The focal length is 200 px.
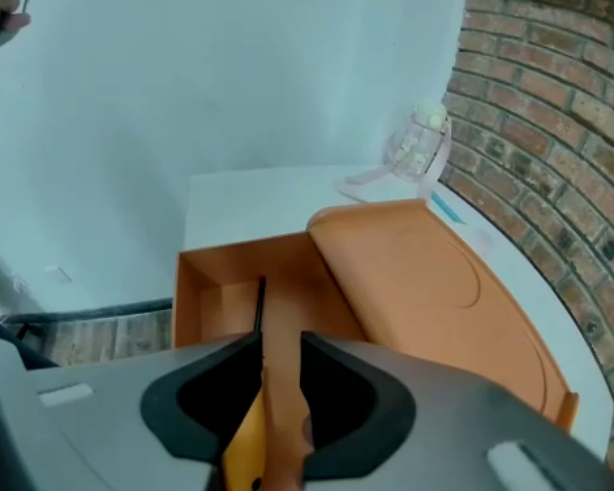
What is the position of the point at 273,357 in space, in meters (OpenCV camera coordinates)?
(-0.026, 0.091, 0.145)

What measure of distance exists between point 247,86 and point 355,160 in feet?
1.150

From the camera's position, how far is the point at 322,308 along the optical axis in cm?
18.2

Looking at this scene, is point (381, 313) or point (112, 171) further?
point (112, 171)

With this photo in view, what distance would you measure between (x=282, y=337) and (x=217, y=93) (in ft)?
1.761

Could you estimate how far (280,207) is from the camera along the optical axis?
0.950 ft

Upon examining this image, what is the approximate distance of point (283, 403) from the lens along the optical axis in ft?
0.406

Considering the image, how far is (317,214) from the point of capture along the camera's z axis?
6.28 inches

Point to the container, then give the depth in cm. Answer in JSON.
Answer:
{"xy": [429, 285], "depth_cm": 13.5}

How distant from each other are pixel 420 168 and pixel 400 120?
14.7cm

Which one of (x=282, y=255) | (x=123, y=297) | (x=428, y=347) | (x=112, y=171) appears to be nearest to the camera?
(x=428, y=347)

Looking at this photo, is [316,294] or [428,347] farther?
[316,294]

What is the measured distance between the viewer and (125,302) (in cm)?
77.1

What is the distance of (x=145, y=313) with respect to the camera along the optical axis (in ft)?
2.607

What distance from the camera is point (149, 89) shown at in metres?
0.294

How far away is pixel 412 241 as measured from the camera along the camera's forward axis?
0.535ft

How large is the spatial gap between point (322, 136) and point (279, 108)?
0.156 meters

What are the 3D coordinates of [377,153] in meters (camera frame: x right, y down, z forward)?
(0.196, -0.249, 0.493)
